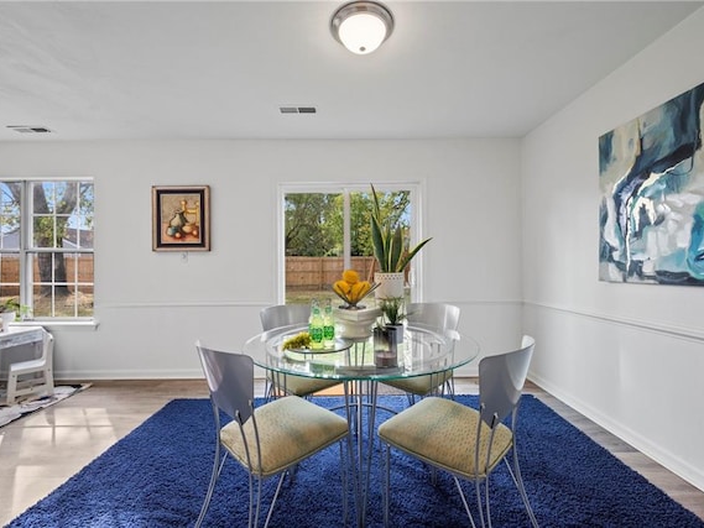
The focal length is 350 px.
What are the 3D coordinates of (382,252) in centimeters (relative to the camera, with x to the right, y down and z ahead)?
(19, -7, 217)

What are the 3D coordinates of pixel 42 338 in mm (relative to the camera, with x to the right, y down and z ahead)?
(-2969, 713, 3362)

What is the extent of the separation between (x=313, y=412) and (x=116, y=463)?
1.39m

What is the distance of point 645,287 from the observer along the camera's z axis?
2.18 meters

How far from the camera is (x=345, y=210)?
370cm

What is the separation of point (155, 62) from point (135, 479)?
2.45m

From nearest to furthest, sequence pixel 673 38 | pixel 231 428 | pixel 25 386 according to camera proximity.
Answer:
pixel 231 428
pixel 673 38
pixel 25 386

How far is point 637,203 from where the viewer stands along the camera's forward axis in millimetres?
2181

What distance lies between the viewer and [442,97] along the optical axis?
267 centimetres

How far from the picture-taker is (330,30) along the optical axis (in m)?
1.85

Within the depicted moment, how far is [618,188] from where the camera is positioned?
7.69 feet

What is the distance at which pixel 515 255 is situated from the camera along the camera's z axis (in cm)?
365

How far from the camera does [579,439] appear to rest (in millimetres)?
2347

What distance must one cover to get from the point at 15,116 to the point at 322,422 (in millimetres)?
3614

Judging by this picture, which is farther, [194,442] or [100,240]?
[100,240]

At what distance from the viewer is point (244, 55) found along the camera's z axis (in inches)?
82.6

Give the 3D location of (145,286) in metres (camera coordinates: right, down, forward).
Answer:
(-2.12, 0.23, 3.60)

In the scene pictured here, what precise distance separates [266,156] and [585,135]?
279cm

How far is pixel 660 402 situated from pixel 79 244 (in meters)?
5.03

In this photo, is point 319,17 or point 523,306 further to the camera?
point 523,306

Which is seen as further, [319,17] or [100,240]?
[100,240]

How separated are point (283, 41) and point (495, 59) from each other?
1274 mm

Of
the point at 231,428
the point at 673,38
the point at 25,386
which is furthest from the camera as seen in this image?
the point at 25,386
